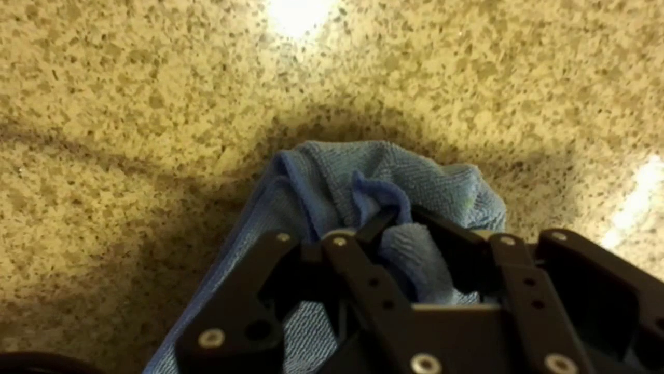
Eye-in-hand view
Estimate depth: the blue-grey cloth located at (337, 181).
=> 6.8 inches.
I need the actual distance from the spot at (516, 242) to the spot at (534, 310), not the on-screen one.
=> 1.5 inches.
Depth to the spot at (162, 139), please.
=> 7.8 inches.
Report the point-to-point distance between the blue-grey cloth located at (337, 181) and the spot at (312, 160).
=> 0.6 inches.
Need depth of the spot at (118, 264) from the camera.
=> 8.4 inches.
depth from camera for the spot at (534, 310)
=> 3.4 inches.
